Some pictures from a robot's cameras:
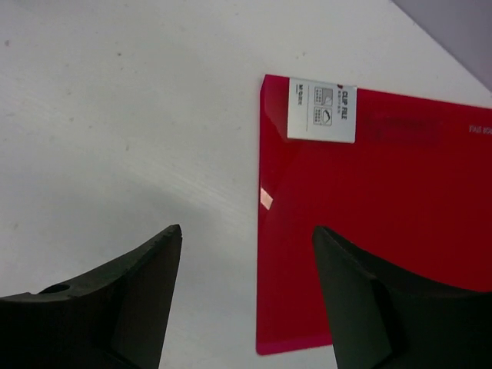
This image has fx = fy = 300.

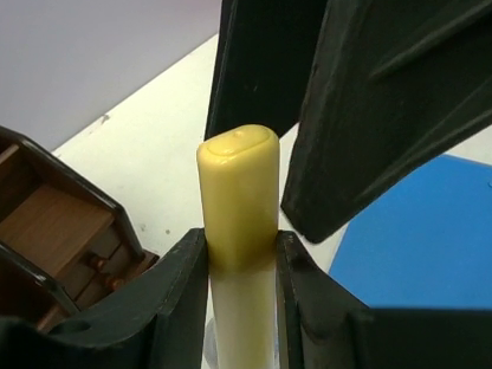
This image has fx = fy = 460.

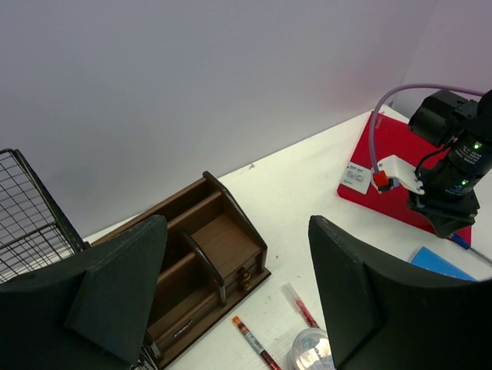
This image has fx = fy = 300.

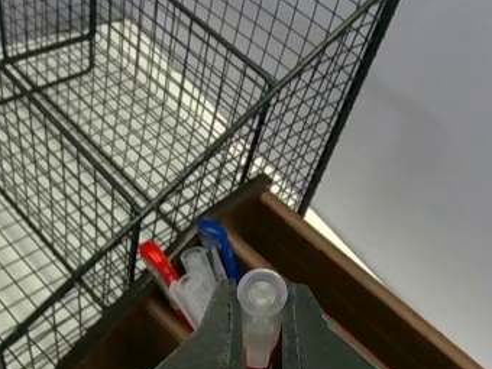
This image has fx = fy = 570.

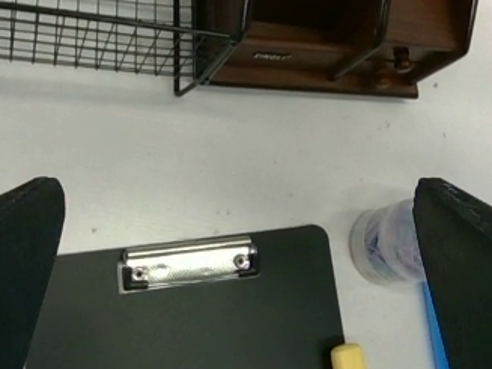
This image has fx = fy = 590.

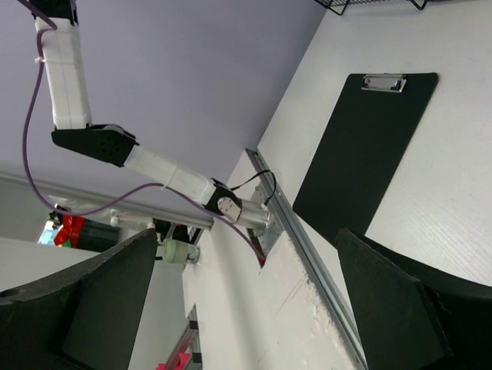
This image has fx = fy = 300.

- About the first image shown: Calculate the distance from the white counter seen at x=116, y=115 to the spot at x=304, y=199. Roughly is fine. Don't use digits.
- One hundred seventy-four millimetres
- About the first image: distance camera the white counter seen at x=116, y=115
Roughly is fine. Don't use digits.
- Two hundred thirty-three millimetres
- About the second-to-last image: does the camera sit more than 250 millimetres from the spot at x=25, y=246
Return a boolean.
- False
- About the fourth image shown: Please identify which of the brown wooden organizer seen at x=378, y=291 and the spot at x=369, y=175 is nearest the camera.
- The brown wooden organizer seen at x=378, y=291
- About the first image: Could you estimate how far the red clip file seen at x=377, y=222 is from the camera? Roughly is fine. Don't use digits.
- Three hundred three millimetres
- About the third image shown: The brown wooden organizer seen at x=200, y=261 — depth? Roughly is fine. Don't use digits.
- Three hundred seventy-six millimetres
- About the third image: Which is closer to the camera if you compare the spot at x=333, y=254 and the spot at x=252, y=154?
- The spot at x=333, y=254
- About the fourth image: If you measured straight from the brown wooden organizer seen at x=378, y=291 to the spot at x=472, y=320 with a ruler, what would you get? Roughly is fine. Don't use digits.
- One hundred fifty-six millimetres
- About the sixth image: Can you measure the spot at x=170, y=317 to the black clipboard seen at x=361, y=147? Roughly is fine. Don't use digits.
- Two thousand six hundred thirty-two millimetres
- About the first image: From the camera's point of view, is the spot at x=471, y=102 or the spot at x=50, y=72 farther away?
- The spot at x=471, y=102
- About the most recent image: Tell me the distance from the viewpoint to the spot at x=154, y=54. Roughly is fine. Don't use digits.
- Seven hundred sixty-five millimetres
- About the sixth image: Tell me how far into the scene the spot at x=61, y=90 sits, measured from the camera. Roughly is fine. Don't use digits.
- Five hundred three millimetres
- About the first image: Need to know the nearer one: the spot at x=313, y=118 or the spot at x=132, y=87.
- The spot at x=132, y=87
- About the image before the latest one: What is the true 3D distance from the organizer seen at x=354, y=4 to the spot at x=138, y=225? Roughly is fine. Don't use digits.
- Two hundred twenty-two millimetres
